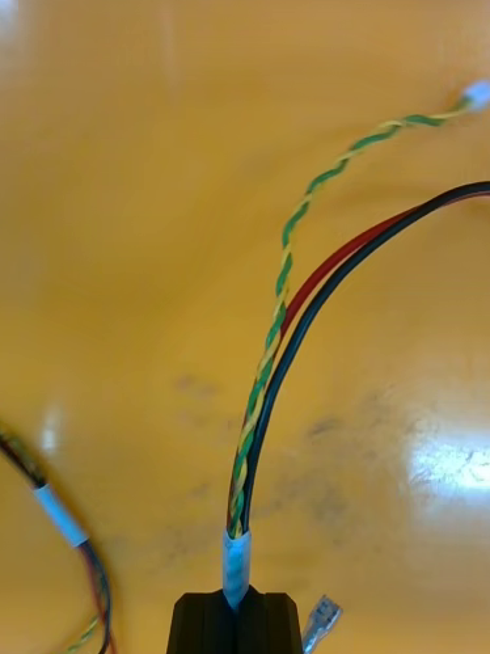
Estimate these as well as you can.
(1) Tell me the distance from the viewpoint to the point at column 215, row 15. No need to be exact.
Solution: 4 inches
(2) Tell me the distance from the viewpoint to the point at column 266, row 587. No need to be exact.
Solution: 6 inches
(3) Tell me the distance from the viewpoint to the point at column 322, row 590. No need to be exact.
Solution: 6 inches
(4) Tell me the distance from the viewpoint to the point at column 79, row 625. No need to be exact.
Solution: 7 inches
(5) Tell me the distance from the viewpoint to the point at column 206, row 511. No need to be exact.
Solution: 6 inches
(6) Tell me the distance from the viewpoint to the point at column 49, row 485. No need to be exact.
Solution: 6 inches
